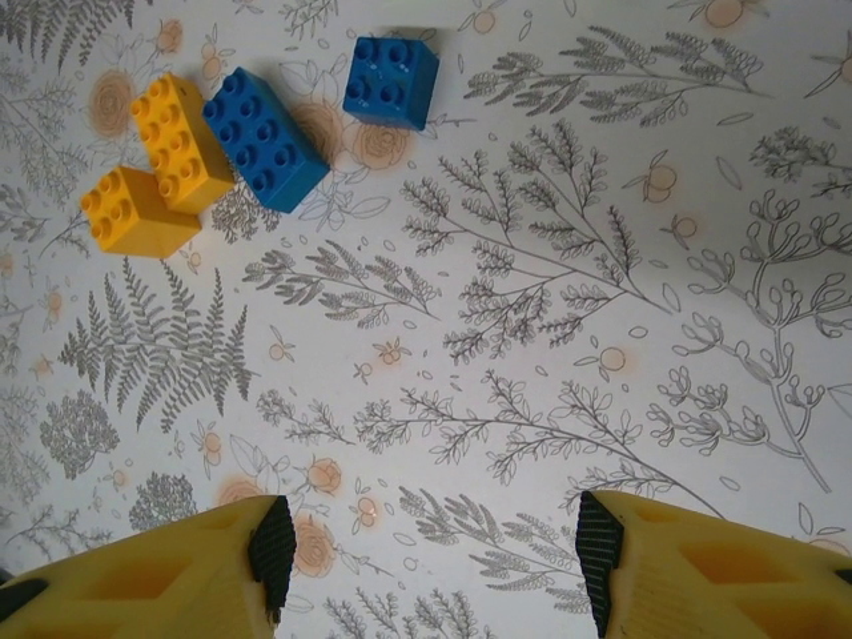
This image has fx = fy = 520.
Prompt: If the image were cropped to keep only x >= width / 2, would the blue oblong brick at 269,137 be cut out?
Response: Yes

Prompt: Which way should the blue oblong brick at 269,137 slide to get closer to the centre of the photo, left or right?
Response: Right

